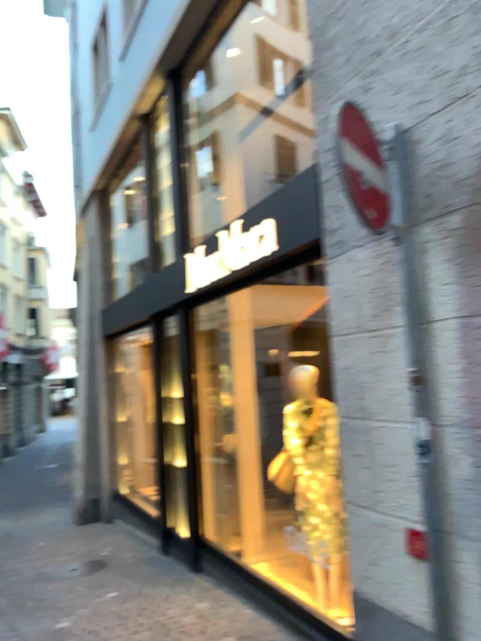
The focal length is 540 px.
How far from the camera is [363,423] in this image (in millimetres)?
2695

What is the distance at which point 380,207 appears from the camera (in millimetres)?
2324

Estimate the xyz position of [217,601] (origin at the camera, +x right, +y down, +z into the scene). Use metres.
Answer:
(-0.17, 2.24, 4.20)

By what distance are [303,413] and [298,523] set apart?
2.81 feet

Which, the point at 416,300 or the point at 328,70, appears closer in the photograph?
the point at 416,300

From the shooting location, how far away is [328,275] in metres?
2.95

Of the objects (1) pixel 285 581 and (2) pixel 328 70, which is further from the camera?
(1) pixel 285 581

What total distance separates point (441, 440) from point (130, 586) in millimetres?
3503

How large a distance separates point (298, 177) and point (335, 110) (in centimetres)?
46

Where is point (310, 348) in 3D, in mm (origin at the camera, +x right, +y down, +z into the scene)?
(584, 283, 4422)

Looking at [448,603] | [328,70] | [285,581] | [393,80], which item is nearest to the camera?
[448,603]

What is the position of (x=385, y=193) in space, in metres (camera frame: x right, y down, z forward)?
(0.67, -0.55, 2.47)

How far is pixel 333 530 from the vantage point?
2912 millimetres

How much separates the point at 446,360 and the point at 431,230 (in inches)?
21.7

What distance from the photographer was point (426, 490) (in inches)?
90.1

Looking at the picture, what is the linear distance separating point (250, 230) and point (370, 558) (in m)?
2.18

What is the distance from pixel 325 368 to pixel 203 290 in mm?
1202

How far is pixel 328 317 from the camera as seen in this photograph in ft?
9.68

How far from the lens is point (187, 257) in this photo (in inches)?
192

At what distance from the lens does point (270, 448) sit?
4.74 m

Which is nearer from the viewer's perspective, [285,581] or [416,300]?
[416,300]

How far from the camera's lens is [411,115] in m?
2.37

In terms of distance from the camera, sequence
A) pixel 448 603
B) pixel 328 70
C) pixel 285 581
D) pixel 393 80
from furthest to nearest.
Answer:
pixel 285 581 → pixel 328 70 → pixel 393 80 → pixel 448 603
